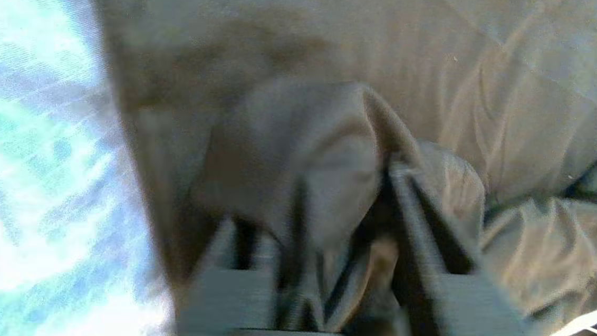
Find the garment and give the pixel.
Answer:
(317, 144)

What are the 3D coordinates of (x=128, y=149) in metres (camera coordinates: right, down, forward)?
(-0.063, -0.007, 0.129)

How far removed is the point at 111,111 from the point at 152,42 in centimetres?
2.8

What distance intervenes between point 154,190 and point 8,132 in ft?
0.154

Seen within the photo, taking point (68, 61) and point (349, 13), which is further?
point (349, 13)

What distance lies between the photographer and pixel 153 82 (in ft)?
0.419

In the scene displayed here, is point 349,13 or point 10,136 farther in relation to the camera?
point 349,13

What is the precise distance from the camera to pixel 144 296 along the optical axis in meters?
0.139

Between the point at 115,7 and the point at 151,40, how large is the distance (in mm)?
14

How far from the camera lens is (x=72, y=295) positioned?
0.129m

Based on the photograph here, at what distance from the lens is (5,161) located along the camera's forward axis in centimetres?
11.2

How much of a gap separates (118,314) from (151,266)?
0.076ft

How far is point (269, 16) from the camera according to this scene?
137 mm

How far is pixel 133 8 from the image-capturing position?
0.116 metres

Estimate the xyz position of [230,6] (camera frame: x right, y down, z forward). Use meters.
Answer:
(-0.025, -0.060, 0.129)

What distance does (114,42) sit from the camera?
11.7 cm

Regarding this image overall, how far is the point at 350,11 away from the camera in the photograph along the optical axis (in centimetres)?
15.6
